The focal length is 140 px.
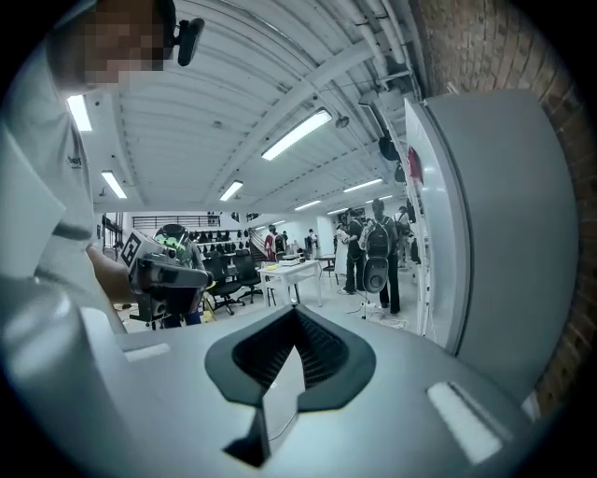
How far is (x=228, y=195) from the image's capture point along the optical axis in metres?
3.29

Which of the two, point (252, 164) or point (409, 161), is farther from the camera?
point (252, 164)

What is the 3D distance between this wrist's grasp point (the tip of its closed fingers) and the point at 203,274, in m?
0.17

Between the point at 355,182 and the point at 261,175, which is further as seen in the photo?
the point at 355,182

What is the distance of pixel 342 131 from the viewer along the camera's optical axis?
2052mm

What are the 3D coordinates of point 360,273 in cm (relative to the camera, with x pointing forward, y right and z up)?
(253.2, 121.8, -71.5)

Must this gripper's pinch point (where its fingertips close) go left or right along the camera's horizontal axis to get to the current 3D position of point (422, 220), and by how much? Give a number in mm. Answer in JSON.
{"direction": "right", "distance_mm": 747}

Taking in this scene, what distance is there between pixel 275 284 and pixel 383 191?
15.617ft

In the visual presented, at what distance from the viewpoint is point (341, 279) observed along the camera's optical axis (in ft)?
11.31

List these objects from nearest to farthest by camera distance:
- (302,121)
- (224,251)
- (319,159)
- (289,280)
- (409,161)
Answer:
1. (409,161)
2. (302,121)
3. (289,280)
4. (319,159)
5. (224,251)

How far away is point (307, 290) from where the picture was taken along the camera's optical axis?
119.70 inches

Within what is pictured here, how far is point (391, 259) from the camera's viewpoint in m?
1.69

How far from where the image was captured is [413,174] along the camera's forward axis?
483mm

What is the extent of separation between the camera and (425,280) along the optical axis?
0.65 m

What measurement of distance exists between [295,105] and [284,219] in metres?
3.44

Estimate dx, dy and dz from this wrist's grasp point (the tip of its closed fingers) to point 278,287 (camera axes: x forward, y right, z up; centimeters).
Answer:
(178.8, -26.0, -66.3)

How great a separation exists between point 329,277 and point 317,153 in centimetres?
313.8

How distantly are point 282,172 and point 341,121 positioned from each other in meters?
2.16

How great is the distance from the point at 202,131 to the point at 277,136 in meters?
1.18

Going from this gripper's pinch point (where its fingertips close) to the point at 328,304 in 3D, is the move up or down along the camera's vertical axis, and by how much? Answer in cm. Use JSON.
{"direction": "down", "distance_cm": 112.4}

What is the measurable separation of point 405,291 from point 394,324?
1042 mm

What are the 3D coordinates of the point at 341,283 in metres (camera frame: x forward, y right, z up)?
(3.186, 1.064, -1.133)

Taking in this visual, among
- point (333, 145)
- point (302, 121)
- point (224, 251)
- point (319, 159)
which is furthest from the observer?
point (224, 251)

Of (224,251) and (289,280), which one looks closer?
(289,280)

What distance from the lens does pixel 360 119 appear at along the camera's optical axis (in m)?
1.77

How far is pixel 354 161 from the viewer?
3.12 metres

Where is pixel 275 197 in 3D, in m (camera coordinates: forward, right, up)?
(4.457, -0.711, 1.260)
